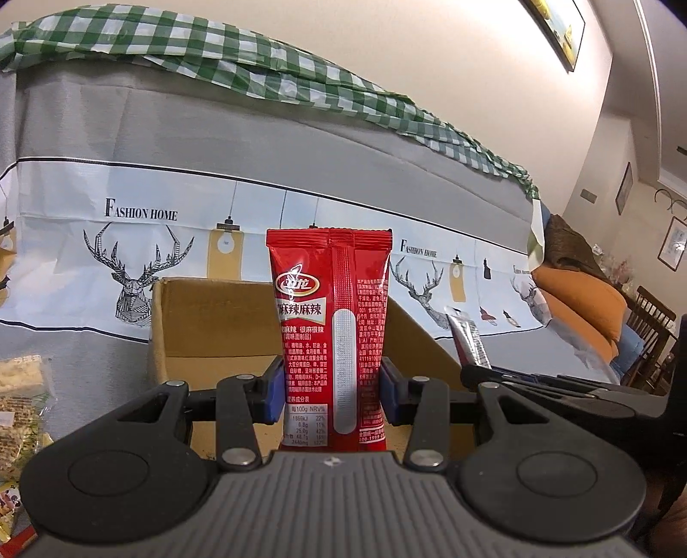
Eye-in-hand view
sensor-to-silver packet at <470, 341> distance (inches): 9.7
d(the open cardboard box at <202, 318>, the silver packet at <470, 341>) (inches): 10.1
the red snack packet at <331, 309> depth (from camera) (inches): 5.0
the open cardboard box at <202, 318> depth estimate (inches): 12.1
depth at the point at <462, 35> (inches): 27.0
